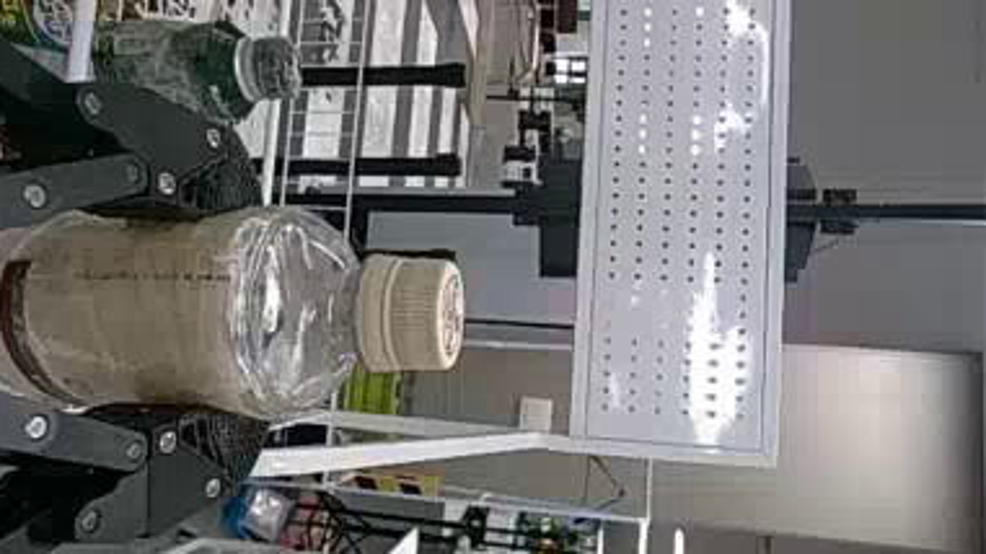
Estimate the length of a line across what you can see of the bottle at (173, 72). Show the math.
Physical span ≈ 14.6 cm
Opposite edges: (97, 72), (298, 72)
Span in the image = 298 - 97 = 201 px
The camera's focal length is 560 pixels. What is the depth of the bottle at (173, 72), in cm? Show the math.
Distance = focal length · physical span / span in the image = 560 · 14.6 / 201 = 40.7 cm
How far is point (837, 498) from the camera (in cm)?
194.1
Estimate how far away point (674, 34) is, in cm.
56.4
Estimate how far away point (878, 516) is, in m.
1.91
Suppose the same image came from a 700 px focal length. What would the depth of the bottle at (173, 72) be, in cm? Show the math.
Distance = focal length · physical span / span in the image = 700 · 14.6 / 201 = 50.8 cm
